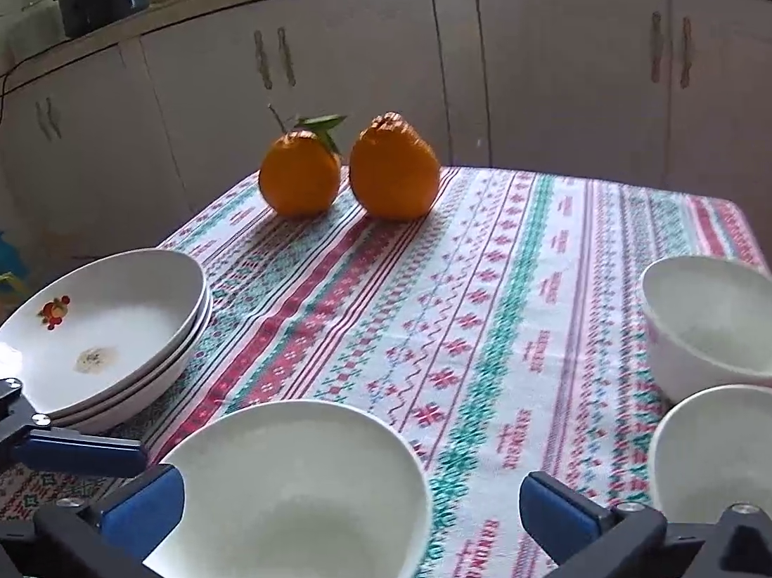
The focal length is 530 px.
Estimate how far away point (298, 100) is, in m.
1.098
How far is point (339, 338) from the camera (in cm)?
33.7
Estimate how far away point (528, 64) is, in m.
0.879
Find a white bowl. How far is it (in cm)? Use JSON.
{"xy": [732, 445], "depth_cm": 18.4}
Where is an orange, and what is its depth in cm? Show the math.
Location: (392, 169)
Edges: (359, 136), (428, 212)
Span in the image = √((428 − 359)² + (212 − 136)²) = 103 px
True span ≈ 8.9 cm
Depth = focal length × true span / span in the image = 530 × 8.9 / 103 = 45.8 cm
